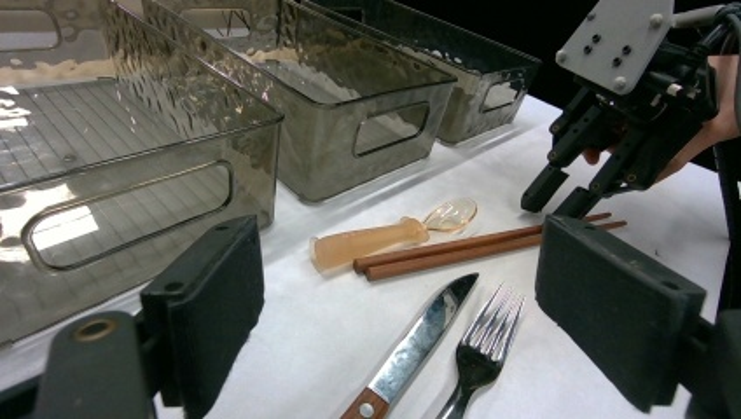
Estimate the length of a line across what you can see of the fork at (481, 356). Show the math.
Physical span ~ 2.4 cm
Edge pixels: (458, 347), (502, 364)
Apparent span = sqrt((502 - 458)**2 + (364 - 347)**2) = 47 px
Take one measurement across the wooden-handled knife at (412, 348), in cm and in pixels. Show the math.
Physical span ~ 1.6 cm
Edge pixels: (400, 339), (426, 359)
Apparent span = sqrt((426 - 400)**2 + (359 - 339)**2) = 33 px
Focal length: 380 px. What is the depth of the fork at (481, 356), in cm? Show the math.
Depth = focal length * physical span / apparent span = 380 * 2.4 / 47 = 19.4 cm
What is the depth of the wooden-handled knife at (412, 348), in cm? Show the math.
Depth = focal length * physical span / apparent span = 380 * 1.6 / 33 = 18.4 cm
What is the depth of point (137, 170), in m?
0.154
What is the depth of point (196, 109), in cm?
26.7
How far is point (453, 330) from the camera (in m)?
0.208
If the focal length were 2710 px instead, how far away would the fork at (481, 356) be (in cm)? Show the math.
Depth = focal length * physical span / apparent span = 2710 * 2.4 / 47 = 138.4 cm
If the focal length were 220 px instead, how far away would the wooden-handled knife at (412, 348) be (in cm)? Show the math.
Depth = focal length * physical span / apparent span = 220 * 1.6 / 33 = 10.7 cm
